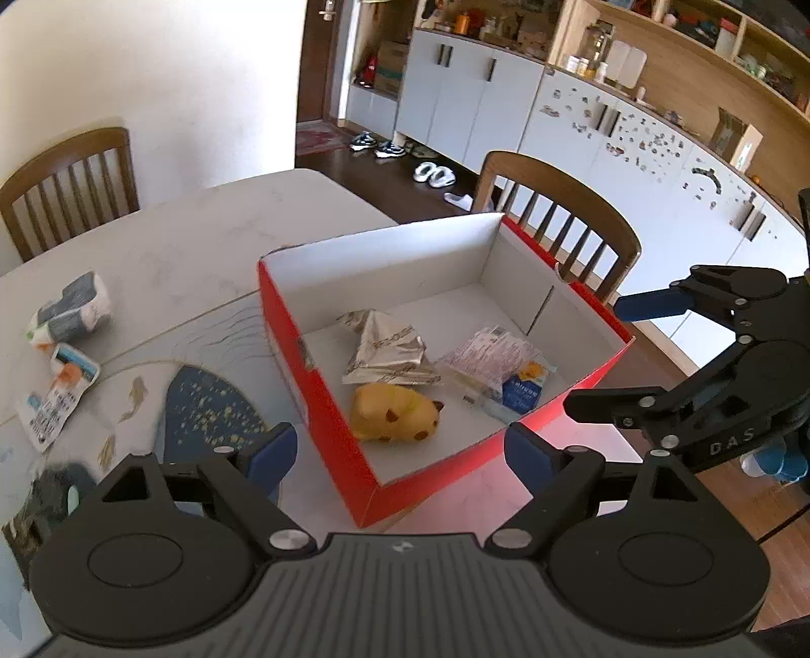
Prompt: Teleop here, how wide is the yellow spotted plush so I can set the jaws (meters)? Leave out the unit.
Response: 0.04

Prompt: Of the two, the yellow spotted plush and the box at x=392, y=55, which is closest to the camera?
Response: yellow spotted plush

Prompt: How long is the yellow spotted plush at its longest point (meters)? Leave out the unit.
Response: 0.07

